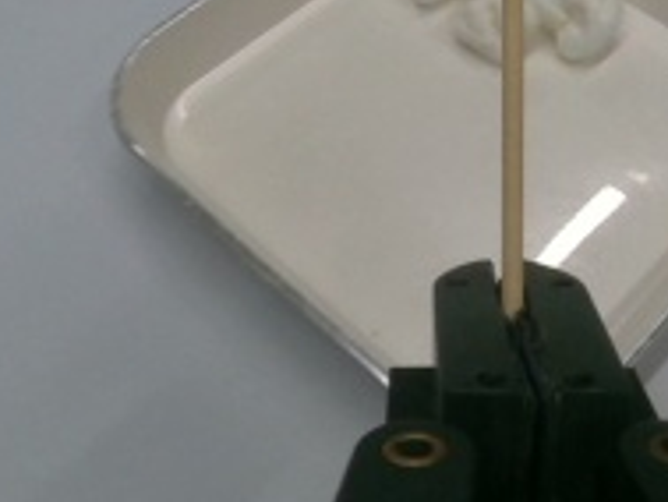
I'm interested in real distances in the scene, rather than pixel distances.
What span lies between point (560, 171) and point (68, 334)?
0.430ft

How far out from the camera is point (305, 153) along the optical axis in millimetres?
212

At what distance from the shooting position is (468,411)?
0.253 feet

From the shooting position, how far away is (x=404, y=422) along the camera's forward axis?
75 mm

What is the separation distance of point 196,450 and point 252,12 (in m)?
0.127

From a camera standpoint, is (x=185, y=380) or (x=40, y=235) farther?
(x=40, y=235)

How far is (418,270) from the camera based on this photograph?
191mm

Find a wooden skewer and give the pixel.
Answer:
(510, 72)

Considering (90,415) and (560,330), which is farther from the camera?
(90,415)

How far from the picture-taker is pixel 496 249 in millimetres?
192

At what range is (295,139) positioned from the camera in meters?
0.215

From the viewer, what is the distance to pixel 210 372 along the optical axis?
184 millimetres

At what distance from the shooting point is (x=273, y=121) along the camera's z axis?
8.61 inches

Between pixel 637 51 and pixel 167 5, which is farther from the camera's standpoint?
pixel 167 5

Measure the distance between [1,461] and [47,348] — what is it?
0.028 m

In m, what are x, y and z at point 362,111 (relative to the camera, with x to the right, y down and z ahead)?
(0.009, -0.039, 0.217)

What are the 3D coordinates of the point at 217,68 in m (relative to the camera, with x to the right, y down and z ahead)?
(-0.033, -0.052, 0.229)
